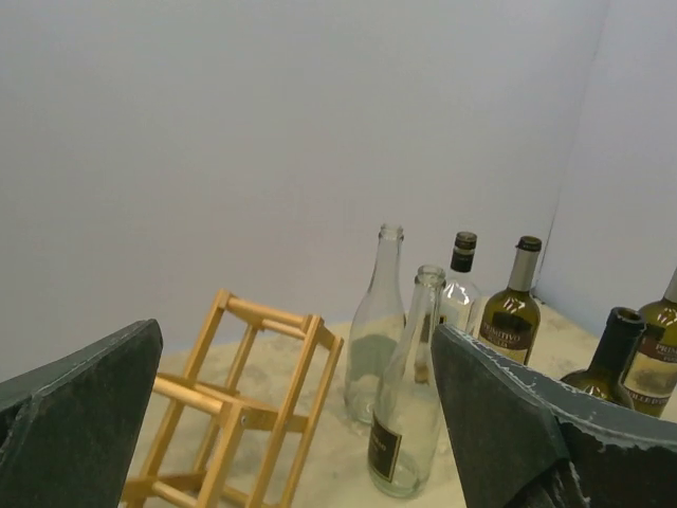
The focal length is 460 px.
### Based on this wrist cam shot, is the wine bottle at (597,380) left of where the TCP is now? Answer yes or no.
no

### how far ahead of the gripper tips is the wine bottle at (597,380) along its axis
about 124 mm

